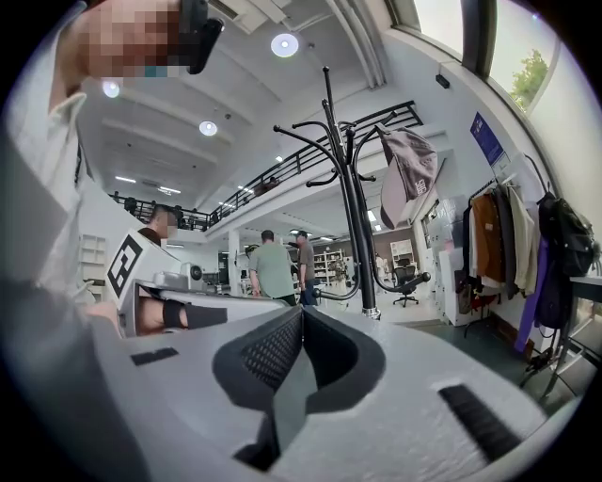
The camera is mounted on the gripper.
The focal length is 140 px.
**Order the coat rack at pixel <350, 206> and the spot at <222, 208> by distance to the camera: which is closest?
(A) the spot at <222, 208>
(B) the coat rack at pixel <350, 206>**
(B)

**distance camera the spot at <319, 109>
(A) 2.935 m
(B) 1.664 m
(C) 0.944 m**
(A)

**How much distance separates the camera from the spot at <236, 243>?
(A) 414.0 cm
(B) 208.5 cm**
(A)

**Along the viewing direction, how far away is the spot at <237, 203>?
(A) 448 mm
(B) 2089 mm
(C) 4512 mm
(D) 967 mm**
(C)

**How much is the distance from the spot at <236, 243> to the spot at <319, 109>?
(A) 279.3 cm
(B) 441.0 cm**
(B)

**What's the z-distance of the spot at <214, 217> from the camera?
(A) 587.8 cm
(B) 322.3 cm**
(A)

